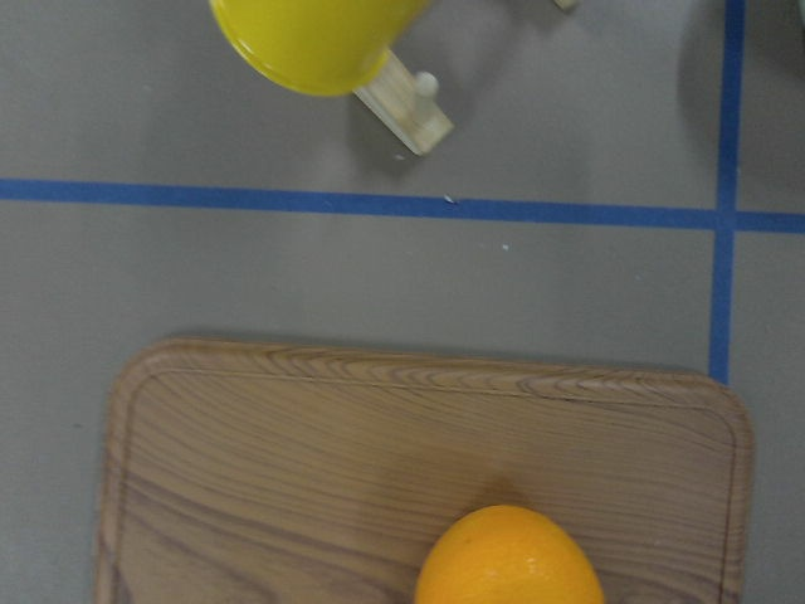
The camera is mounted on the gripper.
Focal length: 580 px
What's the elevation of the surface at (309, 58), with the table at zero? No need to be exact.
74 millimetres
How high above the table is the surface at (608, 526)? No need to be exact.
17 millimetres
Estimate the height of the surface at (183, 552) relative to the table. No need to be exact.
16 millimetres
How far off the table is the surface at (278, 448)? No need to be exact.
16 millimetres
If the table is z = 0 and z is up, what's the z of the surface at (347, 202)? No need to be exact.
0 millimetres
